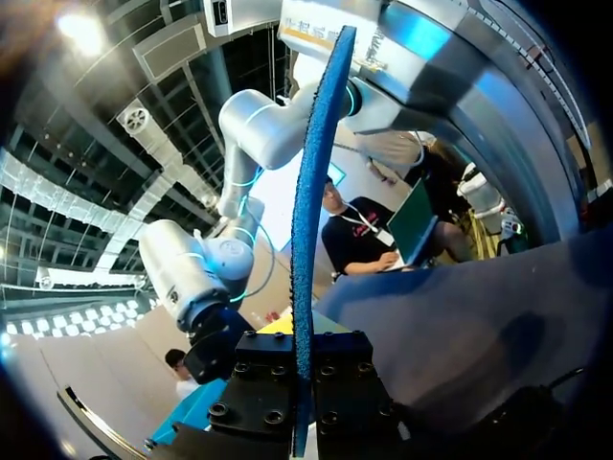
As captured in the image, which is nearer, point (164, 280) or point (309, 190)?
point (309, 190)

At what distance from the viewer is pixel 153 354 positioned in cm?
160.0

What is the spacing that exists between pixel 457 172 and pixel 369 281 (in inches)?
94.61

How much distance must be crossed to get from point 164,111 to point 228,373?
4.98 metres

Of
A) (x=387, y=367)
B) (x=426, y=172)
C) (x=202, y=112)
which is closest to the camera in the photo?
(x=387, y=367)

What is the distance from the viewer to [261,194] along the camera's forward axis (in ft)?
6.55

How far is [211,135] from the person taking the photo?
14.812 ft

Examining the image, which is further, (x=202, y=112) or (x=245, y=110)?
(x=202, y=112)

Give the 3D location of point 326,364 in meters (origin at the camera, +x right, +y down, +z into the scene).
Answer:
(0.008, 0.051, 0.068)

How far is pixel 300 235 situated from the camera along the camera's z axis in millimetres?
65

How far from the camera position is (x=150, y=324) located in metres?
1.87

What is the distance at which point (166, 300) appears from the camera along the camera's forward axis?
21.6cm

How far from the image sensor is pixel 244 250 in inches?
15.43

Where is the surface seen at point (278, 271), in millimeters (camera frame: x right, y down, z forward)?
(-315, 437, 2348)

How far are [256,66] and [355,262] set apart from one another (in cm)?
510.1

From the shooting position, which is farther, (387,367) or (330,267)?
(330,267)

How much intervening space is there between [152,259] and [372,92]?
55.4 centimetres

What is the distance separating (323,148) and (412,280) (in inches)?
17.07

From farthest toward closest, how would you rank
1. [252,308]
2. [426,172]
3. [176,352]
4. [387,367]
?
[252,308], [426,172], [176,352], [387,367]

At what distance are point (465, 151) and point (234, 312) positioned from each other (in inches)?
26.55

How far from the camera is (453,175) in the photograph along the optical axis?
6.545ft

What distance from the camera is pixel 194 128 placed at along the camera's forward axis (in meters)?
4.02

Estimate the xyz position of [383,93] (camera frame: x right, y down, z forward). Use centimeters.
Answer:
(17.9, -32.1, 35.4)
